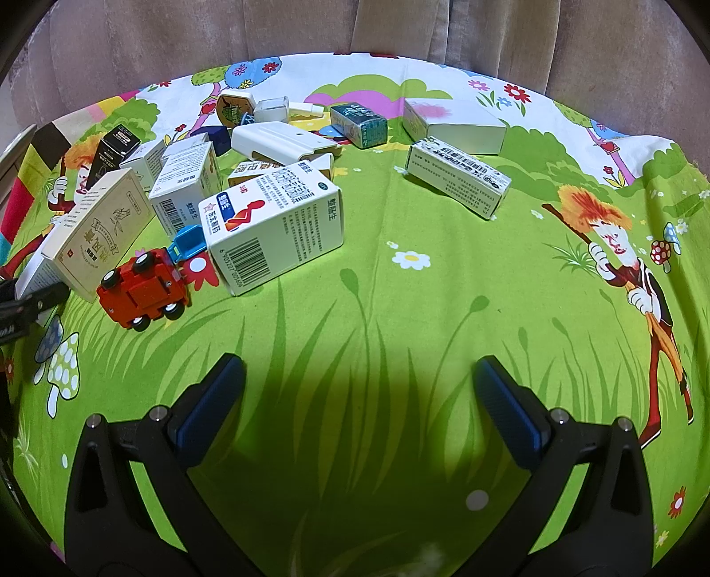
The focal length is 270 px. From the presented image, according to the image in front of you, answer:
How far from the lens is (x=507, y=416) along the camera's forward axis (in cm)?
7.5

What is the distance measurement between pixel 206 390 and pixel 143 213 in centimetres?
17.8

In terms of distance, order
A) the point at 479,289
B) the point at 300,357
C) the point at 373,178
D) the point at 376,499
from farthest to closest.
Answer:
the point at 373,178, the point at 479,289, the point at 300,357, the point at 376,499

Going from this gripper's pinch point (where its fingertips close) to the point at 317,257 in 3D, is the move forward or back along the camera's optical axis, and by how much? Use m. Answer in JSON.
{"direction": "forward", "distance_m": 0.021}

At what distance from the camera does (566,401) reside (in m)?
0.095

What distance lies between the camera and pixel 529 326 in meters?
0.122

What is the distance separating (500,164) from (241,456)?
0.975 feet

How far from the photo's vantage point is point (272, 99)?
23.4 cm

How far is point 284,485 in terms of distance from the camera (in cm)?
8.0

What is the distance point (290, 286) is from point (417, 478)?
0.108 meters

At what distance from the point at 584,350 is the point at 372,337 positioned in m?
0.122

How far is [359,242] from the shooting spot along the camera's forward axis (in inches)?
6.17

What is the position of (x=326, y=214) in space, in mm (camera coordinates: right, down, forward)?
(-15, -30, 130)

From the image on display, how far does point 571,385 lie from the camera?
9.9 cm

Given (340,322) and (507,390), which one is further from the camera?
(340,322)

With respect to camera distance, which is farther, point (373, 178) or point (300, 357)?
point (373, 178)

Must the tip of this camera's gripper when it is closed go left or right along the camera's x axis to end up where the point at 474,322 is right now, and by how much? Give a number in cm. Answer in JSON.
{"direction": "right", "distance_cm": 5.6}

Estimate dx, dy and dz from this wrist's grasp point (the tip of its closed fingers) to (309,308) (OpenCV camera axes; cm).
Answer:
(-2.5, -2.1, 0.1)

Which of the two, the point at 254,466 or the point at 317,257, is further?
the point at 317,257

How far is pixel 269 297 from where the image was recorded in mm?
134

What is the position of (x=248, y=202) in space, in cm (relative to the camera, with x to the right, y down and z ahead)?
(-5.3, -3.5, 12.0)

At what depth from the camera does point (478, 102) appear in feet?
0.910

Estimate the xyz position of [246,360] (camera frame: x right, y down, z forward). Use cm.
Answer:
(-5.1, 3.8, 11.3)

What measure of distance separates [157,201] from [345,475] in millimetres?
181

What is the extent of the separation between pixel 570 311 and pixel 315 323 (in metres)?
0.147

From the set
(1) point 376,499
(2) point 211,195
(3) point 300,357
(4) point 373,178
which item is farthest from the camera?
(4) point 373,178

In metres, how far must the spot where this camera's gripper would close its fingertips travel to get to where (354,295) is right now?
0.028
